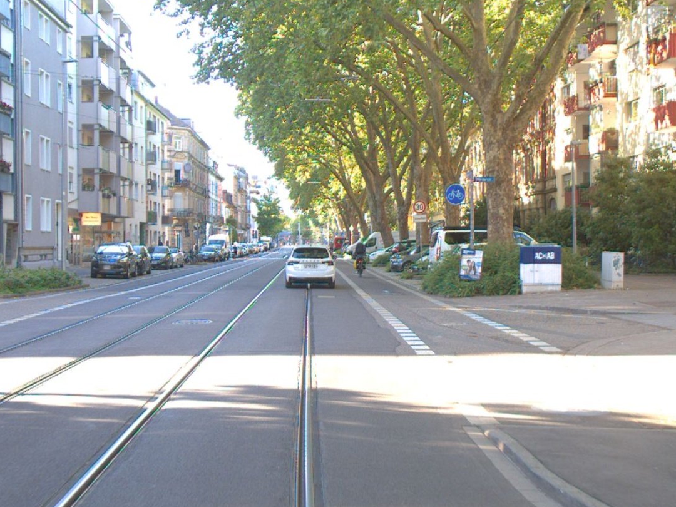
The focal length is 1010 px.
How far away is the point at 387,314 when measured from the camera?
2178cm

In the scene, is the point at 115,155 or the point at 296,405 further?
the point at 115,155

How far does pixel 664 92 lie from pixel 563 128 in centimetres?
1858

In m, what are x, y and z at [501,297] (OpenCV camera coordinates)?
(4.66, 1.20, 28.96)

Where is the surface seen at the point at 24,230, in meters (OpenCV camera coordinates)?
(-16.40, -1.16, 52.55)

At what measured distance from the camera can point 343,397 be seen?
33.1 ft

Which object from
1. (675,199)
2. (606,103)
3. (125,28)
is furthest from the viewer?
(125,28)

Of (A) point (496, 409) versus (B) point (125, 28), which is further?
(B) point (125, 28)

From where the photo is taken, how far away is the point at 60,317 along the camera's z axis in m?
21.4

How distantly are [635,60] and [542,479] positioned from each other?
4937 centimetres

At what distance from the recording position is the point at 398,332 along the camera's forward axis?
17.6m

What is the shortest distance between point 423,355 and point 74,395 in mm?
5353

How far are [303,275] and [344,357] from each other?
20.0 m

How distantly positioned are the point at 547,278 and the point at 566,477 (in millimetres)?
23665

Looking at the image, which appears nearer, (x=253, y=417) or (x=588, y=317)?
(x=253, y=417)

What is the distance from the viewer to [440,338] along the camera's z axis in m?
16.4

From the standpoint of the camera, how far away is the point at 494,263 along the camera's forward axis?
1216 inches

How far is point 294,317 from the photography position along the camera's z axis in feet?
68.9

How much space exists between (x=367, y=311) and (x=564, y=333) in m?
6.69

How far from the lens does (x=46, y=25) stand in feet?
191

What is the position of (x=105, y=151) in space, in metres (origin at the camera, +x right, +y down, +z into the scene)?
(-16.49, -6.87, 71.29)

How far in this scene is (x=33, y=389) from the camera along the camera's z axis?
10.8 meters

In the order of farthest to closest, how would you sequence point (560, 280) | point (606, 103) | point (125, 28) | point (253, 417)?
point (125, 28), point (606, 103), point (560, 280), point (253, 417)
